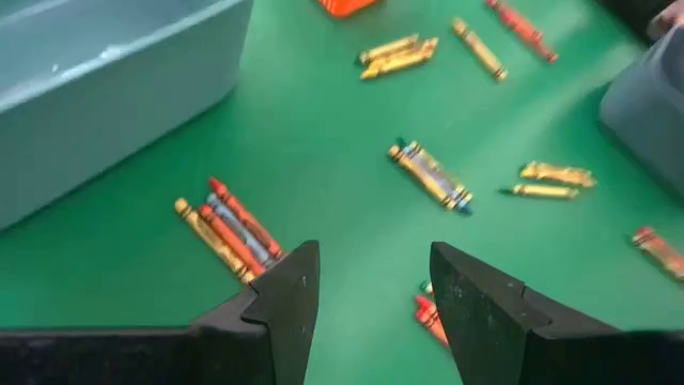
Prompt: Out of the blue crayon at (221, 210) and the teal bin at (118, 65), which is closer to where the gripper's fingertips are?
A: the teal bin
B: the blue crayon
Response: A

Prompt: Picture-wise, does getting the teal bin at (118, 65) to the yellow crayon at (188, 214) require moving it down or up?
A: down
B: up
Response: A

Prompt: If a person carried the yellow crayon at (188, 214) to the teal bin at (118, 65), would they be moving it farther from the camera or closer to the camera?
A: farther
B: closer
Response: B

